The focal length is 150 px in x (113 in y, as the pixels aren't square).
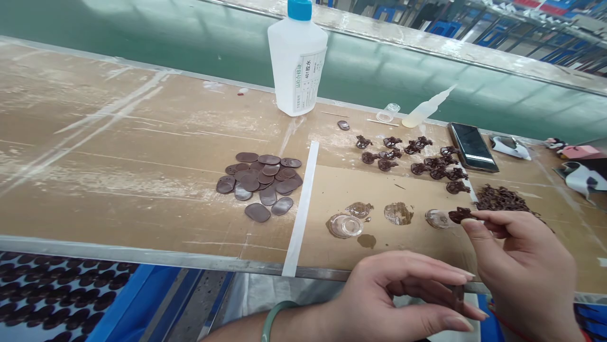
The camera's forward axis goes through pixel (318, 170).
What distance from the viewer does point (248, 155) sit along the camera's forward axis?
0.245m

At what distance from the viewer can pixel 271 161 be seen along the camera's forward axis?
0.241m

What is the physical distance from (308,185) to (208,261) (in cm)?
16.5

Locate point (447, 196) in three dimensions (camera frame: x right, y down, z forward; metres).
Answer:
(0.225, 0.060, 0.263)

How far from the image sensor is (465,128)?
0.366 m

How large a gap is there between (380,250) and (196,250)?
8.96 inches

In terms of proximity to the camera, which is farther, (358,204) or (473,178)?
(473,178)

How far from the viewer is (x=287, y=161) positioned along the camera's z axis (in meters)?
0.248

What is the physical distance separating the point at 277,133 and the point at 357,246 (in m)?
0.271

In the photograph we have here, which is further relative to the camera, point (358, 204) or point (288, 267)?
point (358, 204)

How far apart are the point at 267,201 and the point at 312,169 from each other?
0.311 ft

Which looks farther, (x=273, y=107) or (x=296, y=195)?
(x=273, y=107)

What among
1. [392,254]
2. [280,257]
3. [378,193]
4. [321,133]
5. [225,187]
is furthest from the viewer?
[321,133]

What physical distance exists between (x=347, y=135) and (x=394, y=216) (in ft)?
0.700

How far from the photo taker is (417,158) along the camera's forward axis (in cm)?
30.8

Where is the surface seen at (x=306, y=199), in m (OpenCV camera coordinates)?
(-0.018, 0.056, 0.222)

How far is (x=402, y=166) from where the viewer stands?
0.948 feet

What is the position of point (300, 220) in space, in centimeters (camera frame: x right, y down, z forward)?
(-2.6, 9.0, 20.6)

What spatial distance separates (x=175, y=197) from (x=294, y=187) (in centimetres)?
15.7

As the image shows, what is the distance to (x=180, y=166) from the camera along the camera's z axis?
0.220 meters

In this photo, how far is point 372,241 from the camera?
0.670ft

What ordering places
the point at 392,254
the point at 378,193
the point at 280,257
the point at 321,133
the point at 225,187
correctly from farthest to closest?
the point at 321,133 → the point at 378,193 → the point at 225,187 → the point at 280,257 → the point at 392,254

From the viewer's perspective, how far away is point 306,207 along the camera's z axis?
21.6 cm
